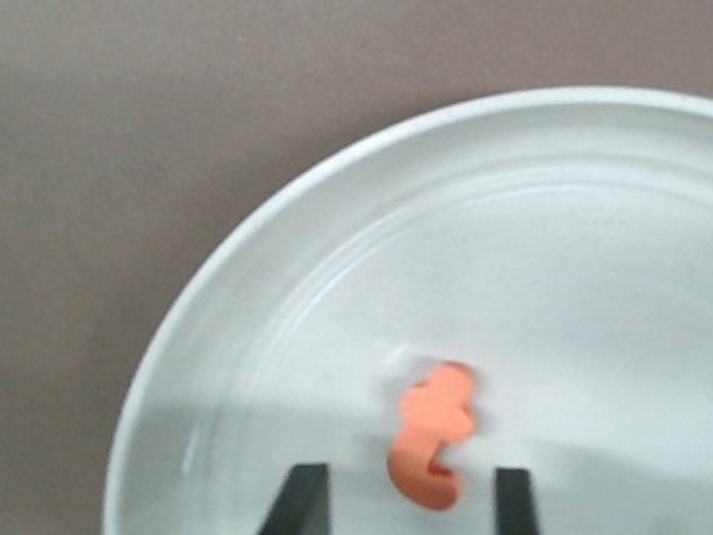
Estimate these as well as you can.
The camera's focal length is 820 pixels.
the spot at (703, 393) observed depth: 0.17 m
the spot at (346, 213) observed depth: 0.17 m
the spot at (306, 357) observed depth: 0.18 m
